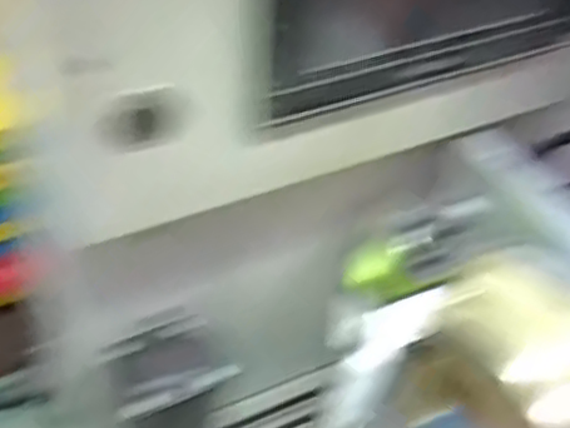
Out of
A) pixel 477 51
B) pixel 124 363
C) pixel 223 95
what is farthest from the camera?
pixel 124 363

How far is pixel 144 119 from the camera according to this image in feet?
0.851

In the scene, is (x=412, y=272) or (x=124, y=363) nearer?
(x=412, y=272)

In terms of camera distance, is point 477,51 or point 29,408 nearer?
point 477,51

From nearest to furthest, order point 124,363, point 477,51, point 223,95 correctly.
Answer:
point 223,95
point 477,51
point 124,363

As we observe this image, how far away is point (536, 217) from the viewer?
0.272 m

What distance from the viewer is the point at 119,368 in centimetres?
36.8

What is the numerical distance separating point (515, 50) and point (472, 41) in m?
0.026

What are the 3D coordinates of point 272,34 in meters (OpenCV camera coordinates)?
(-0.004, -0.058, 0.263)

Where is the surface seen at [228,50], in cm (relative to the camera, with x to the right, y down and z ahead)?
(-1.8, -5.2, 25.9)

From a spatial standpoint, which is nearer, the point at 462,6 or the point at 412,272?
the point at 412,272

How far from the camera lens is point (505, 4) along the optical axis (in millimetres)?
361

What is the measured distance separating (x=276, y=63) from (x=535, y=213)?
0.325ft

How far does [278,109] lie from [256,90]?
0.012 m

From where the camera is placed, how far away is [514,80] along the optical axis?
327mm

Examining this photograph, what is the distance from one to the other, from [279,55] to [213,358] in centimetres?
15.3

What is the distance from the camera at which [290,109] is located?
0.282 meters

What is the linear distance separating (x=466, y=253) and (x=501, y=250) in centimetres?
1.3

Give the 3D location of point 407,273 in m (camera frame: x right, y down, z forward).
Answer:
(0.044, 0.021, 0.295)

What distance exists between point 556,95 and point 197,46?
171mm

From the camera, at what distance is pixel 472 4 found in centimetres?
37.6

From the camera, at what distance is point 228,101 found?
27.0 centimetres

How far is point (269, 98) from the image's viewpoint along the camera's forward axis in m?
0.277
